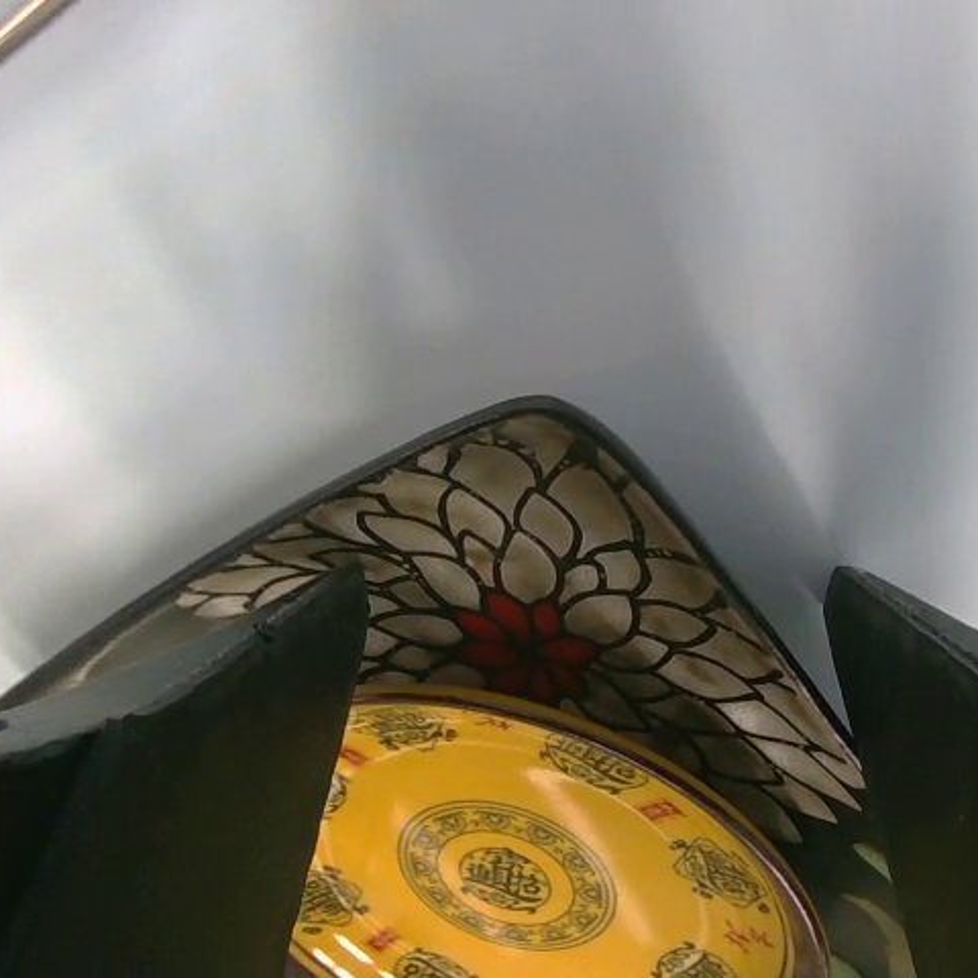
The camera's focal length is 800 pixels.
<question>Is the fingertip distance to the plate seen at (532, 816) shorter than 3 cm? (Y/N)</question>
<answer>N</answer>
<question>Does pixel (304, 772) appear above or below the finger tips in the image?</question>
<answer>below</answer>
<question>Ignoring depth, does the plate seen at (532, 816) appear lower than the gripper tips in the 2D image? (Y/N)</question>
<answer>Y</answer>
